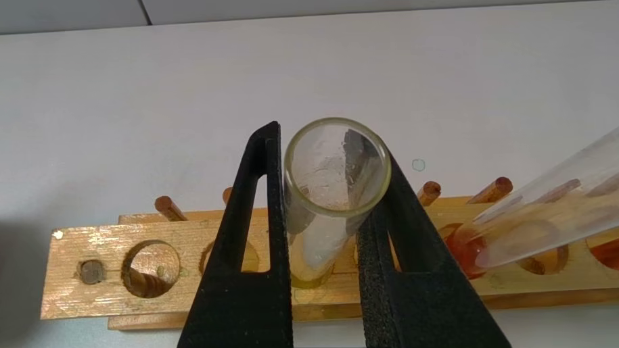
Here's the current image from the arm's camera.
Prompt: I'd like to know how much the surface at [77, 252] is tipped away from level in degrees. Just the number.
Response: 2

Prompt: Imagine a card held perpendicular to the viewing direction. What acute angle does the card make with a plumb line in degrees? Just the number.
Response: 66

